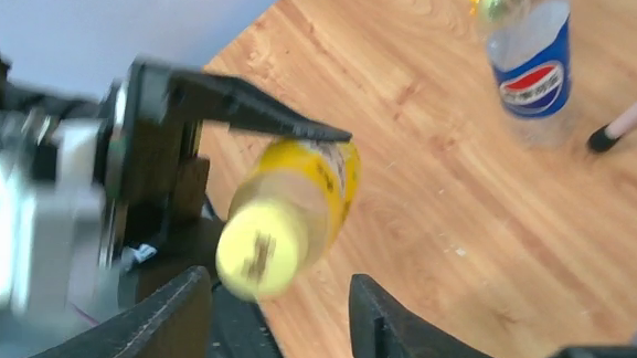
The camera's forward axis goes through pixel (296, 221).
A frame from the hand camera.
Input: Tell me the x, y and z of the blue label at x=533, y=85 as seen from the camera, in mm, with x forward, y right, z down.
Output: (370, 187, -107)
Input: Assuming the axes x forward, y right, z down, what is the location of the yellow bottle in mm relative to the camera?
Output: (179, -1, -8)
